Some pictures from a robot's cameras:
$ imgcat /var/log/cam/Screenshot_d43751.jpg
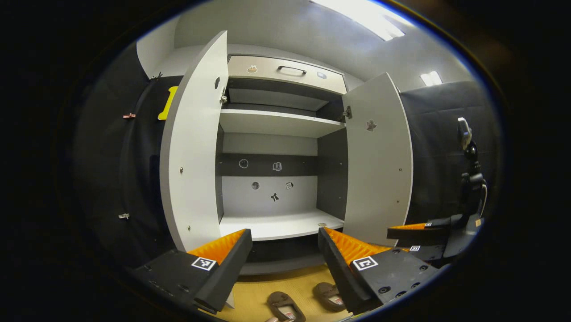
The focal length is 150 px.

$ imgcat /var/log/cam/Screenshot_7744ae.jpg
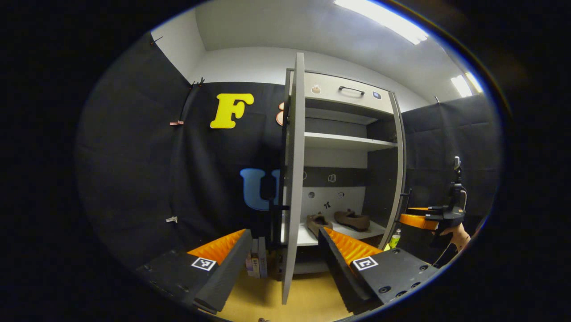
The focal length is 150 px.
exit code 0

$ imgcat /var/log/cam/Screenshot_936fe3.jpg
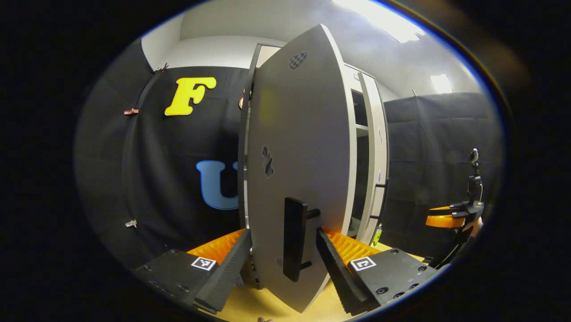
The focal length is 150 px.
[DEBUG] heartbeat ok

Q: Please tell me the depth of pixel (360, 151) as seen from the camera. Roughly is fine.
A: 566 millimeters
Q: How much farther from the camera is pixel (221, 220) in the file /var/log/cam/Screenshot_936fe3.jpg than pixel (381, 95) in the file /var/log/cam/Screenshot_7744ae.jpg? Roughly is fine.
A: 244 millimeters
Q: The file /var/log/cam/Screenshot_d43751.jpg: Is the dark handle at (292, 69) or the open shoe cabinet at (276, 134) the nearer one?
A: the dark handle
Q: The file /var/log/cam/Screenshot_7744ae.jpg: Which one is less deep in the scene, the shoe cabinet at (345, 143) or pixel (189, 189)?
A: the shoe cabinet at (345, 143)
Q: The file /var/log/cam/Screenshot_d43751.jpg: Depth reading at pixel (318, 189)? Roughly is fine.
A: 709 millimeters
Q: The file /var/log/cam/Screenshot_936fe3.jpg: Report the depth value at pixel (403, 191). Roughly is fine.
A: 981 millimeters
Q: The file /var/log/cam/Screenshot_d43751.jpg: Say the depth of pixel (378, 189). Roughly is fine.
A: 344 millimeters
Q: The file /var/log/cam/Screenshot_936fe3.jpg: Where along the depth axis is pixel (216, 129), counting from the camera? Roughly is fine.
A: 731 millimeters
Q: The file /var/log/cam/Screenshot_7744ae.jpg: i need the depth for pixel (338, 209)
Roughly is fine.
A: 721 millimeters
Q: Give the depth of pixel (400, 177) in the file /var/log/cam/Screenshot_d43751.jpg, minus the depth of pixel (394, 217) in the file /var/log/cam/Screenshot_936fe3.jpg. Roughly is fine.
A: -735 millimeters
